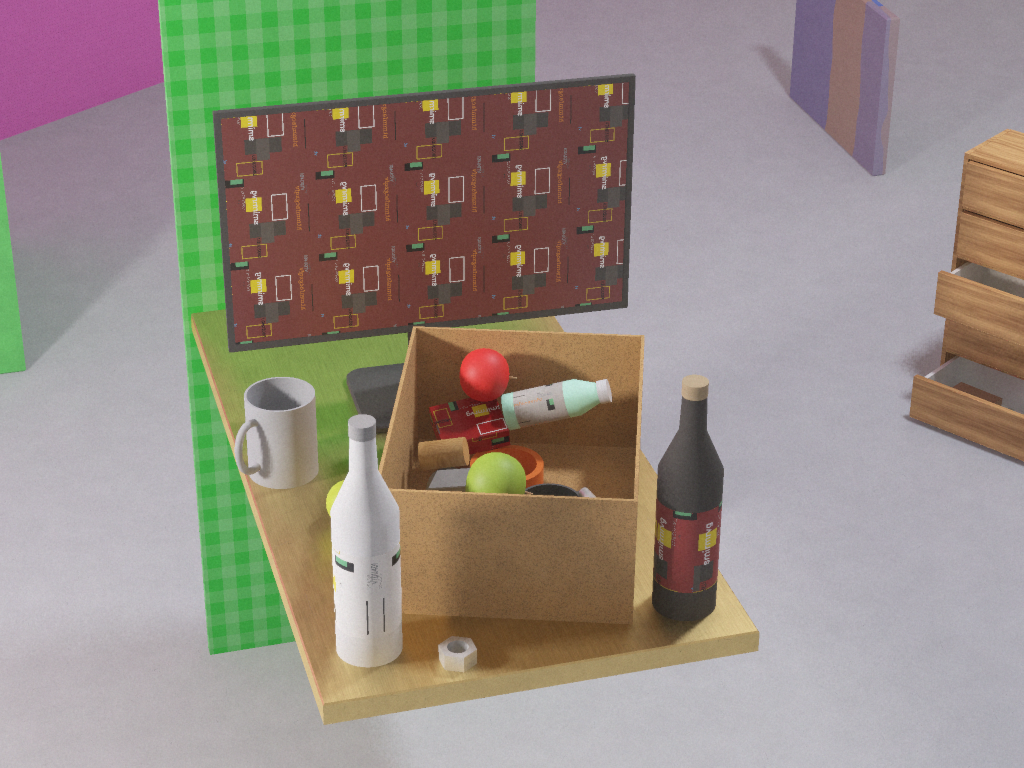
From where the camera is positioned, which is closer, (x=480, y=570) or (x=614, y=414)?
(x=480, y=570)

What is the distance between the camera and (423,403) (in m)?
2.892

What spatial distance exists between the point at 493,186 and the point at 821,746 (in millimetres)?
1056

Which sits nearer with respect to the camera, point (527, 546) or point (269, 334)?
point (527, 546)

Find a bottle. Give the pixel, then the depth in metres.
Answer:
[366,557], 2.410 metres

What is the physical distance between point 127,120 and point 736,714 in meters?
2.721

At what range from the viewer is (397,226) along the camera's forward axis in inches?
113.53

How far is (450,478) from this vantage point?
8.805ft

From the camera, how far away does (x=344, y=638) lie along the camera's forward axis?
97.50 inches

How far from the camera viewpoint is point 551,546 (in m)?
2.514

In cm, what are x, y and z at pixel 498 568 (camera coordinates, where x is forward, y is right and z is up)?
(253.4, -1.6, -21.3)

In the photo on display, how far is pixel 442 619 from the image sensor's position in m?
2.565

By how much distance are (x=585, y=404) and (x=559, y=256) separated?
27.9 centimetres

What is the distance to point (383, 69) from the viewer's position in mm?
3136

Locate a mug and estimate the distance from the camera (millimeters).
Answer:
(279, 433), 2773 millimeters

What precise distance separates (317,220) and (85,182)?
2.437 m

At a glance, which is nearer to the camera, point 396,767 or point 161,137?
point 396,767

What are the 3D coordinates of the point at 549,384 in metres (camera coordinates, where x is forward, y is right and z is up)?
(2.794, 0.048, -0.001)

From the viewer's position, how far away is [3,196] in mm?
4167
